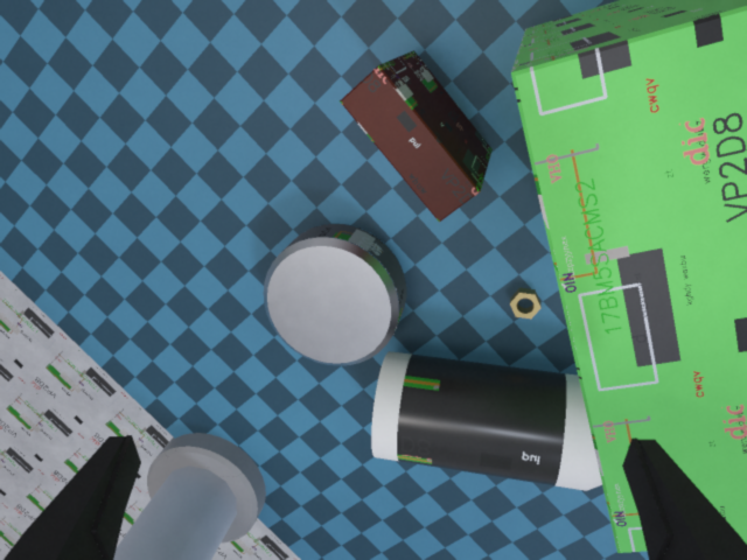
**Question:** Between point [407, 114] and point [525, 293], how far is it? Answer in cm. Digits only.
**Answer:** 15.6

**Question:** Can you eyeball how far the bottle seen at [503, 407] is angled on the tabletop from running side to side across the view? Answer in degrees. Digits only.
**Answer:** 1

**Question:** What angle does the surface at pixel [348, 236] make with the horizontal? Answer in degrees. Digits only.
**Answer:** 89

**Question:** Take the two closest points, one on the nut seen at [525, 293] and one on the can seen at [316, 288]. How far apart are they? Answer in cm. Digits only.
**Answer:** 6.4

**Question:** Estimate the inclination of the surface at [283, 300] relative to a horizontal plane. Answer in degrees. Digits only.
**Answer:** 0

